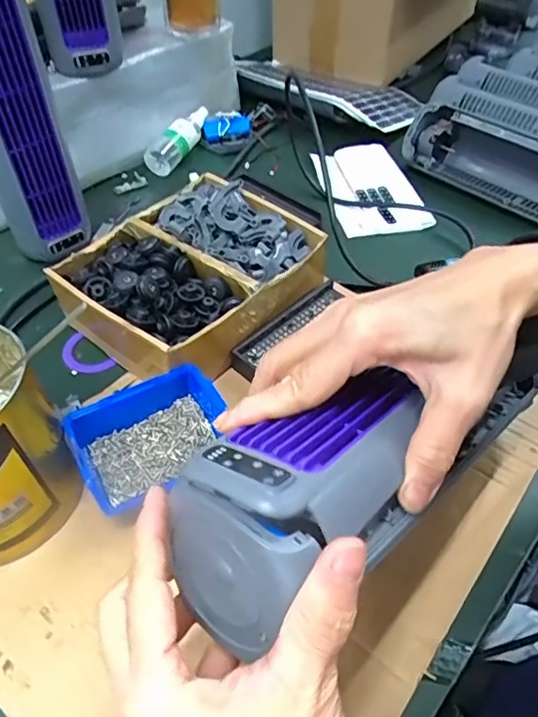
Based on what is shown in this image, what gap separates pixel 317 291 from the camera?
53.2 cm

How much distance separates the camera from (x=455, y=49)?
1060 millimetres

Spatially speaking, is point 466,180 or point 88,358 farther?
point 466,180

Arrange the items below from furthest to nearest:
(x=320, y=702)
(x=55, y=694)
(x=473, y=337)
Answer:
(x=55, y=694), (x=473, y=337), (x=320, y=702)

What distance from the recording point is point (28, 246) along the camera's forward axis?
585 mm

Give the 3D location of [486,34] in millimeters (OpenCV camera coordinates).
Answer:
(465, -692, 1157)

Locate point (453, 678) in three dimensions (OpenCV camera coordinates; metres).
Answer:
(0.113, 0.195, 0.330)

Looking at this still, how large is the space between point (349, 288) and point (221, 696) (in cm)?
43.8

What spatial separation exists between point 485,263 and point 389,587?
0.757 ft

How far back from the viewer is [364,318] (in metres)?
0.25

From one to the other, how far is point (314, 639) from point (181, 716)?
0.05 metres

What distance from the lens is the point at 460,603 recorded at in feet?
1.19

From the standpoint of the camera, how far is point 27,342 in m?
0.53

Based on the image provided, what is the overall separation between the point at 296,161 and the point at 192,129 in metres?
0.15

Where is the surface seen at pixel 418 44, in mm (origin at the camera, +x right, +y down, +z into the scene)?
(280, -589, 1017)

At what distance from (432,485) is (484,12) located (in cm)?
133.0

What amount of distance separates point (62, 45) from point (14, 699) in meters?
0.64

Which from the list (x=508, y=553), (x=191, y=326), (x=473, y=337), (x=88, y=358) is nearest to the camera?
(x=473, y=337)

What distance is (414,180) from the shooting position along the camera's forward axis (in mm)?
717

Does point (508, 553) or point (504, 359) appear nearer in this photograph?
point (504, 359)

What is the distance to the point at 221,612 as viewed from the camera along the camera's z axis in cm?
23.1

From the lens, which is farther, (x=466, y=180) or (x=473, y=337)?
(x=466, y=180)

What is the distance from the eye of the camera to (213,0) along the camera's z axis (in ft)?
2.31
